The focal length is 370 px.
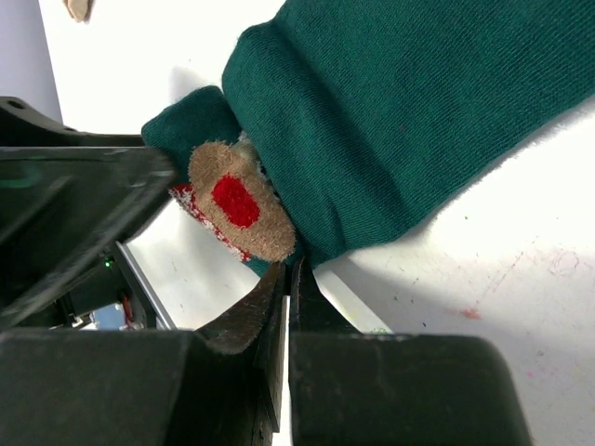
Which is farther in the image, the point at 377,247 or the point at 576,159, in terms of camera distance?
the point at 377,247

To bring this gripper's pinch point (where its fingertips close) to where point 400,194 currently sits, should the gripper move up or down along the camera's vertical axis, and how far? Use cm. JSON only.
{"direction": "up", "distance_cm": 2.7}

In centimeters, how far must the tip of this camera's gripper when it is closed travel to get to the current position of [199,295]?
16.7

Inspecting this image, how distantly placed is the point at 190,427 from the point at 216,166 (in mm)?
114

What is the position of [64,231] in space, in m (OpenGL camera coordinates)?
(-0.093, -0.004, -0.140)

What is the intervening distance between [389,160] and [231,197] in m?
0.062

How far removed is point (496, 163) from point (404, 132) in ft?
0.087

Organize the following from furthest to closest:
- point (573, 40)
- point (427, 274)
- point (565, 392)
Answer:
point (427, 274) → point (565, 392) → point (573, 40)

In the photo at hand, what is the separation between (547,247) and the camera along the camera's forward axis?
0.290 ft

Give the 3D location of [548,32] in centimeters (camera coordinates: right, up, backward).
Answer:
(5.0, 3.9, -7.5)

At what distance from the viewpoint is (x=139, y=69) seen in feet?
0.844

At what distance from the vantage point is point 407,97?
4.04 inches

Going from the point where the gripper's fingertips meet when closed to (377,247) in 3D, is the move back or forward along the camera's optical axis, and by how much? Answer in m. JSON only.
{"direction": "back", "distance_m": 0.018}

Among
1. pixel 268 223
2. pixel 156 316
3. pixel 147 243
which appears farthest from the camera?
pixel 156 316

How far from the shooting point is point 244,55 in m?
0.130

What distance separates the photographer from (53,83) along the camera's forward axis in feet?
1.806

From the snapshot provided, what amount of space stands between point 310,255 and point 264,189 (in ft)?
0.104

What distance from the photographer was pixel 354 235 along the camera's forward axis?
0.423 ft

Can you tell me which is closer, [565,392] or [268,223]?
[565,392]

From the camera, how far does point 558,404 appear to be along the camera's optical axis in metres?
0.097

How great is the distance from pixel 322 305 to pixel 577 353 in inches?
2.53

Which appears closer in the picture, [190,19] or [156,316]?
[190,19]

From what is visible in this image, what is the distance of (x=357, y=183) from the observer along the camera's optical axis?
116mm

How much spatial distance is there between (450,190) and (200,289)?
0.229m

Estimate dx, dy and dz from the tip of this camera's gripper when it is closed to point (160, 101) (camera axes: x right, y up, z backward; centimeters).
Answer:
(-9.2, 9.9, -9.6)

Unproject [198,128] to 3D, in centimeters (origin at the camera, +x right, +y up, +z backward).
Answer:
(-4.2, 3.6, -14.3)

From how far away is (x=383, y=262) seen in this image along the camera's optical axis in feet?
0.429
